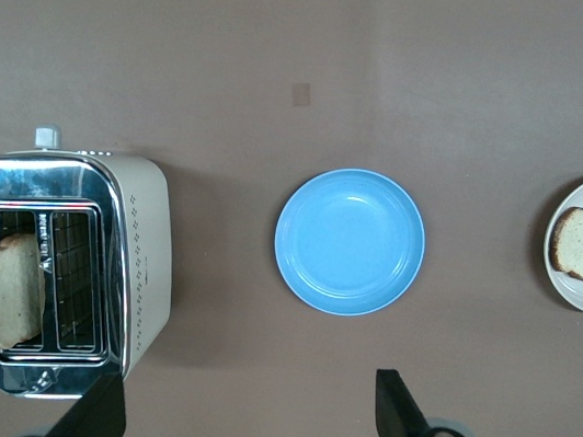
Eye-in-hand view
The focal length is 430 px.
Operator: Give me the depth of the blue plate @ (351, 242). Answer in cm.
Robot: 58.5 centimeters
Operator: Which object lies further away from the lens, the spot at pixel (378, 289) or the spot at pixel (39, 292)?
Robot: the spot at pixel (378, 289)
Operator: How far away does the toaster @ (134, 261) sit from the point where this was shot? Answer in cm.
Robot: 42.4 centimeters
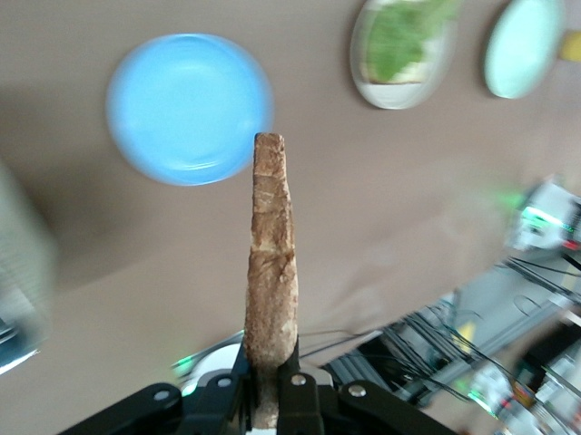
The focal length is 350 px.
Operator: Give me the depth of the spot at pixel (118, 294). Answer in cm.
Robot: 56.1 centimeters
Operator: Which object lies further away from the lens, the slice @ (271, 272) or the spot at pixel (190, 97)?
Robot: the spot at pixel (190, 97)
Operator: How far away does the spot at pixel (152, 356) sit from the point where this was shot? Answer in cm.
Robot: 65.0 centimeters
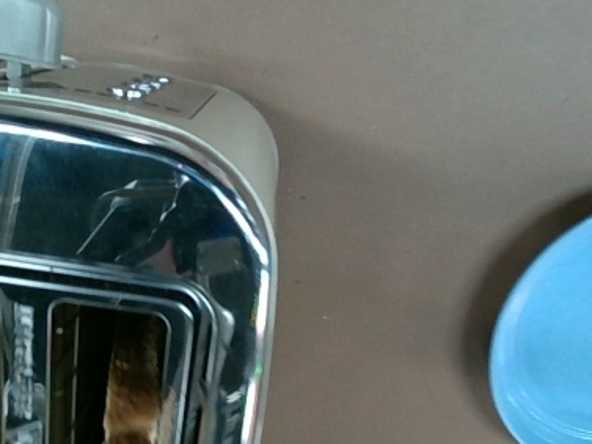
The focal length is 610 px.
Operator: Give me the depth of the spot at pixel (567, 251). Answer in cm.
Robot: 36.5 centimeters
Operator: Which object lies further away from the lens, the spot at pixel (24, 294) or the spot at pixel (107, 18)?
Robot: the spot at pixel (107, 18)
Operator: How far away does the spot at pixel (442, 303) sit from the point where this was shot? Answer in cm.
Robot: 38.3 centimeters
